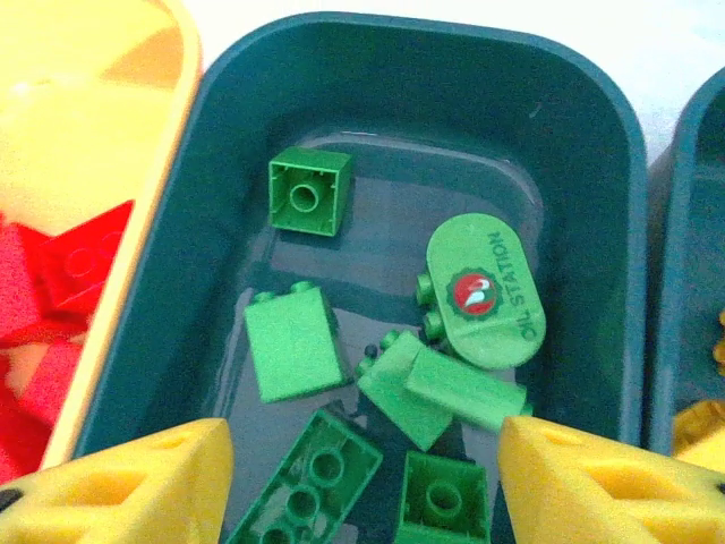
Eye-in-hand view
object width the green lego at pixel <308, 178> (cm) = 3.5
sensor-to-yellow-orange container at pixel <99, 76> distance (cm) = 23.8
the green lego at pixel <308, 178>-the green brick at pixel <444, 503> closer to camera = green brick
